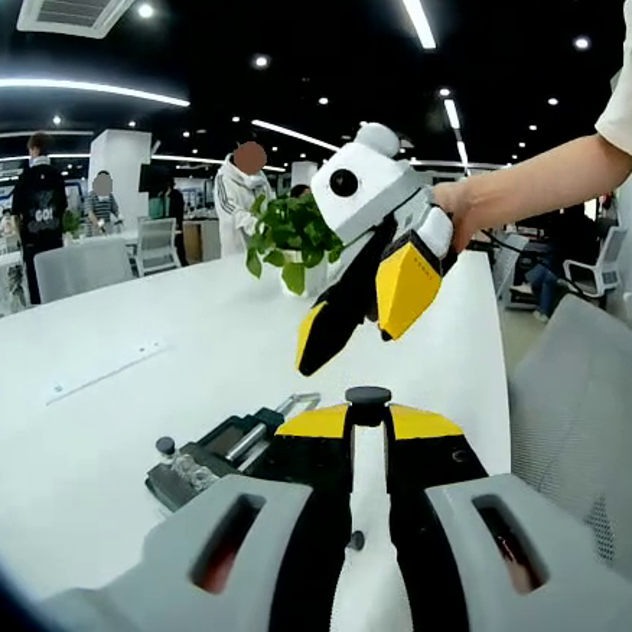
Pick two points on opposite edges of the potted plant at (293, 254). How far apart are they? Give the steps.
Physical span ≈ 25.0 cm
Endpoints: (290, 292), (300, 196)
Apparent span = √((300 − 290)² + (292 − 196)²) = 97 px
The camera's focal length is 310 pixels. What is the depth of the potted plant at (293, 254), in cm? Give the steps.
Depth = focal length × physical span / apparent span = 310 × 25.0 / 97 = 79.9 cm
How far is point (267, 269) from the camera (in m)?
1.143
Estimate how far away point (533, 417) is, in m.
0.304
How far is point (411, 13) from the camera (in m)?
1.910
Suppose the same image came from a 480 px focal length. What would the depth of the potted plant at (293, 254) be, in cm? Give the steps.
Depth = focal length × physical span / apparent span = 480 × 25.0 / 97 = 123.7 cm
